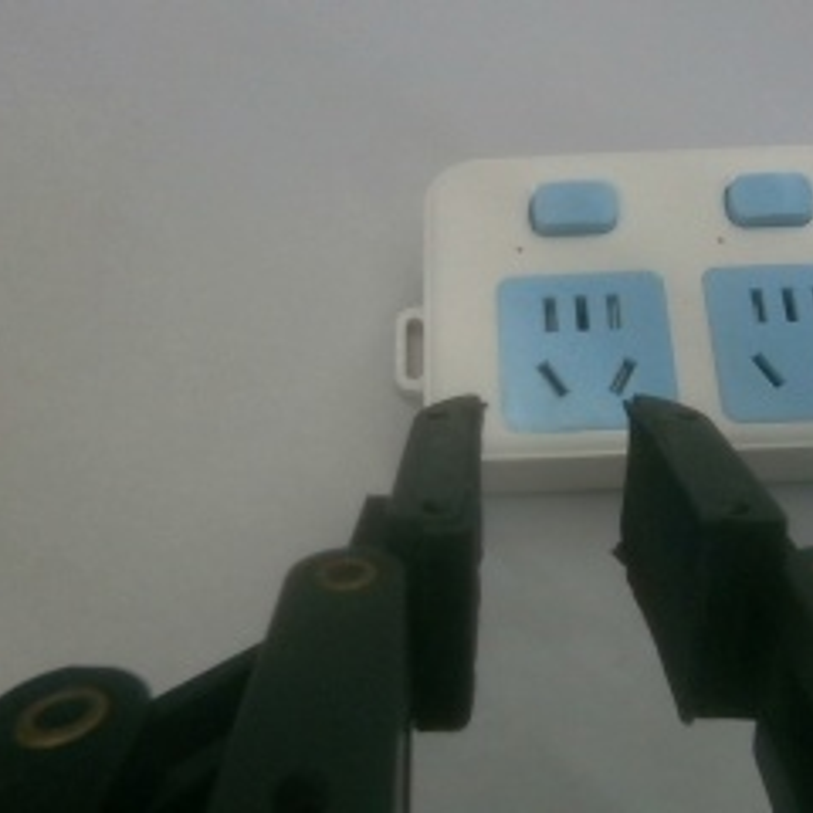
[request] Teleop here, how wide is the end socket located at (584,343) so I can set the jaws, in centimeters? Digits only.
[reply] 3.4
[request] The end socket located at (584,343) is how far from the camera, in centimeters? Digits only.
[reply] 14.8
